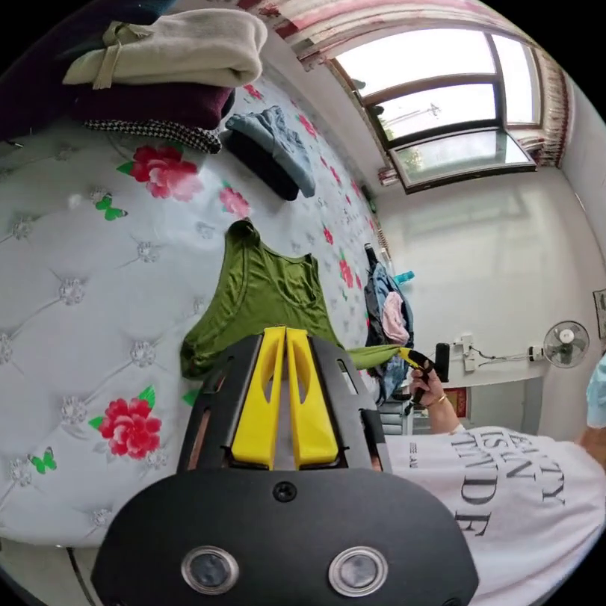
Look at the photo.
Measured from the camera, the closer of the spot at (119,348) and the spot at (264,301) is the spot at (119,348).
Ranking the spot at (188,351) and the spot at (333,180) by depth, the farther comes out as the spot at (333,180).
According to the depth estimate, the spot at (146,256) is 24 cm from the camera.
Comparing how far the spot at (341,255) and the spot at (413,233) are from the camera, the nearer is the spot at (341,255).
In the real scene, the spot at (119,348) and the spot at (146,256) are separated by 13 cm, point to point.
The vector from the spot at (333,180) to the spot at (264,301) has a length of 105 cm.
